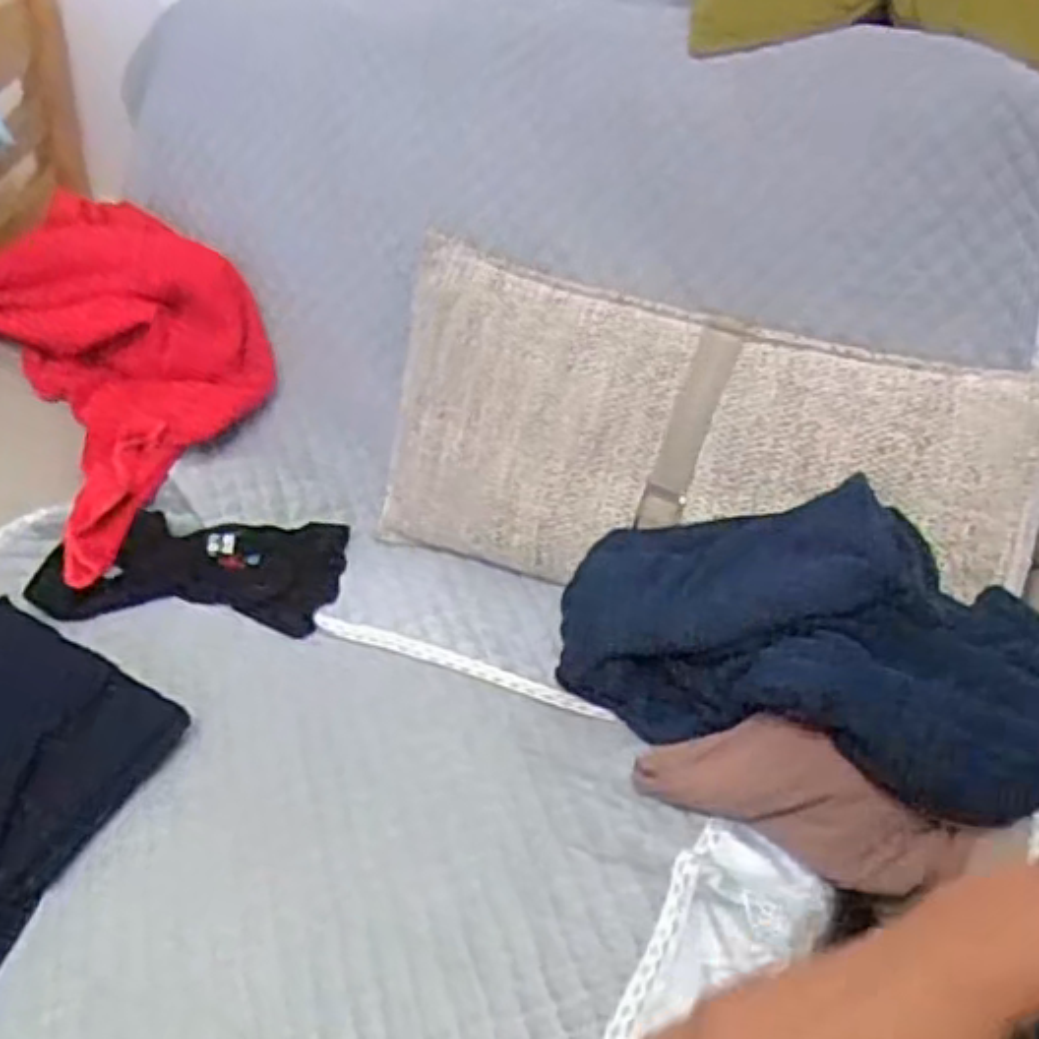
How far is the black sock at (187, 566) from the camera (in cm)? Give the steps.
Endpoints: (36, 568), (339, 589)
Physical size ≈ 30.6 cm
Size in pixels = sqrt((339 - 36)^2 + (589 - 568)^2) = 304 px
Focal length ≈ 1130 px
Distance = focal length * physical size / size in pixels = 1130 * 30.6 / 304 = 113.7 cm
